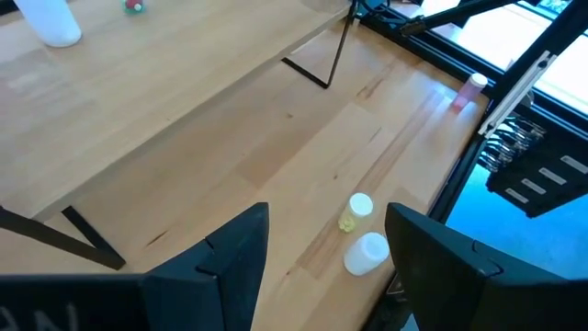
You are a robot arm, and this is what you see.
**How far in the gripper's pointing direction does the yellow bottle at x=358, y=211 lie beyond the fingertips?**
7.5 in.

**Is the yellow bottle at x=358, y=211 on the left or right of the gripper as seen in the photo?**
Right.

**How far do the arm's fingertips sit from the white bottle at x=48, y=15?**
11.7 in.

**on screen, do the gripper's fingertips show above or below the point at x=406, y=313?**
Above.

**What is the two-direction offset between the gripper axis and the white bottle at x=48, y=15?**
Left 8.6 in / up 3.6 in.

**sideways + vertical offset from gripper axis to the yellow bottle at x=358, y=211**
Right 2.2 in / down 3.8 in.

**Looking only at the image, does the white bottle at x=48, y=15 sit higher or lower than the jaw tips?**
Higher.

